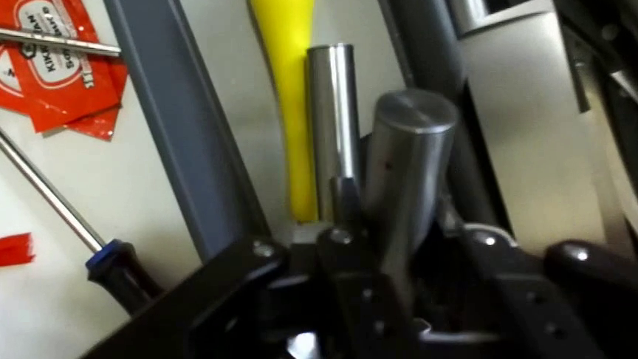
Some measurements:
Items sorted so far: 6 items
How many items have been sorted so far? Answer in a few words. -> 6 items
How far apart, point to point, are the spot at (35,177) and the spot at (414,140)? I need it in centimetres. -> 20.8 centimetres
Which has more distance from the camera: the point at (360,235) or the point at (526,55)? -> the point at (526,55)
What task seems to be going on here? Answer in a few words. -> Handling utensils in a tray
The spot at (414,140) or the spot at (35,177), farther from camera? -> the spot at (35,177)
Is the point at (328,4) in front of the point at (512,278), as seen from the camera? -> no
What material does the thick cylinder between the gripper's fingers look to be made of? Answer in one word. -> Metal
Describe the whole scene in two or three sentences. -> A black gripper is reaching over a gray-edged tray that contains shiny metal handles and a bright yellow utensil. On the pale surface to the left are red packets and a metal-shafted tool with a black and blue handle.
